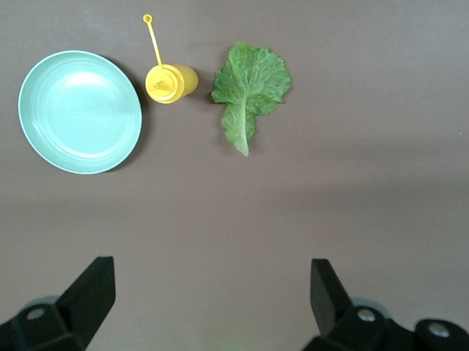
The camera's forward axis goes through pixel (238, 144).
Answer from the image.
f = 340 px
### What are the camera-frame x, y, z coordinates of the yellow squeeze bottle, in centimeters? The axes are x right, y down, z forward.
[-8.1, -7.3, 39.7]

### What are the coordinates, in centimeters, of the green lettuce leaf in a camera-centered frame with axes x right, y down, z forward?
[2.2, -9.4, 52.6]

